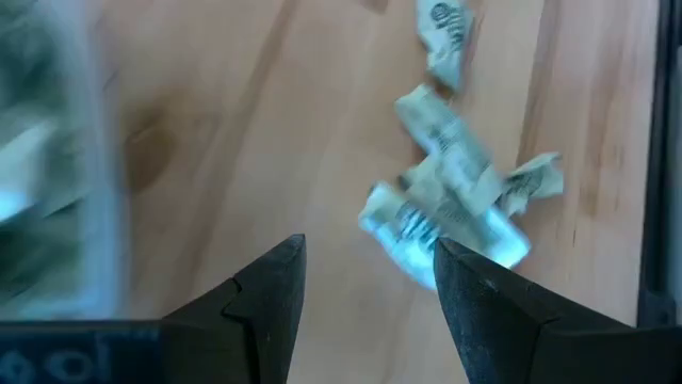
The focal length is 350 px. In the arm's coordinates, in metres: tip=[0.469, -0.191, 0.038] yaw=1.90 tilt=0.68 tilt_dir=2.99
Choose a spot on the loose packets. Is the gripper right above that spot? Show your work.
Loose packets: pixel (448, 203)
Where the gripper would land: (342, 260)
Error right in the picture ≈ 0.044 m
Error up in the picture ≈ 0.024 m
Picture right, in the arm's axes = (cos(yaw), sin(yaw)) = (cos(1.90), sin(1.90)) = (-0.323, 0.946)
Picture up, in the arm's axes = (-sin(yaw), cos(yaw)) = (-0.946, -0.323)
Move = error right × picture right + error up × picture up = 0.044 × (-0.323, 0.946) + 0.024 × (-0.946, -0.323) = (-0.037, 0.034) m
Goal = tip + move = (0.469, -0.191) + (-0.037, 0.034) = (0.432, -0.157) m
Distance to move = √((-0.037)² + 0.034²) = 0.050 m
Lined up (within 0.02 m)? 0.050 ≥ 0.02, so no
